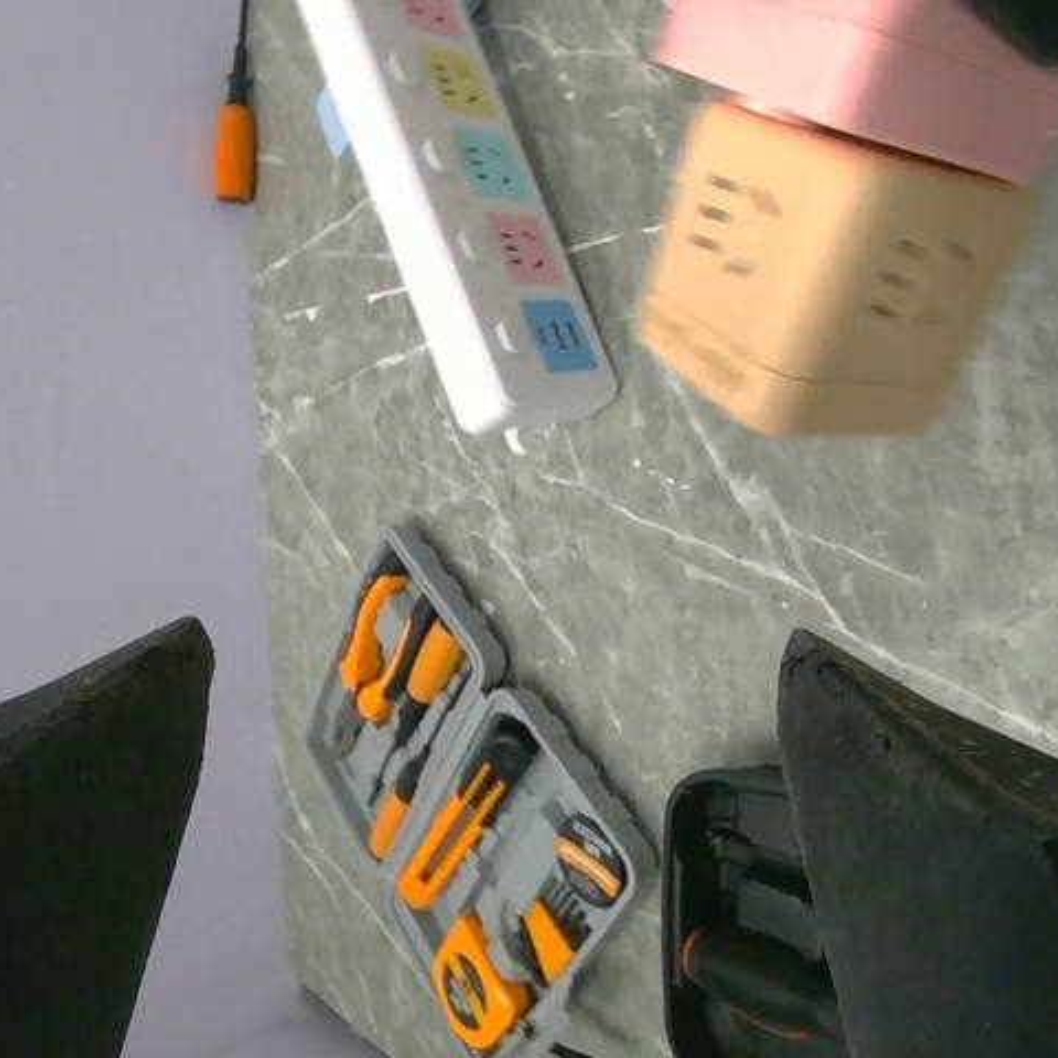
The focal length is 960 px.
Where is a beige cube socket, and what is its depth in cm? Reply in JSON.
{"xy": [836, 243], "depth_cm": 17.7}
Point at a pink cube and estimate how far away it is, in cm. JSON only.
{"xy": [895, 71], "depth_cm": 15.8}
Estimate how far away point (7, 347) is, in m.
0.598
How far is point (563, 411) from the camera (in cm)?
41.0
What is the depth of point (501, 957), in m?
0.501
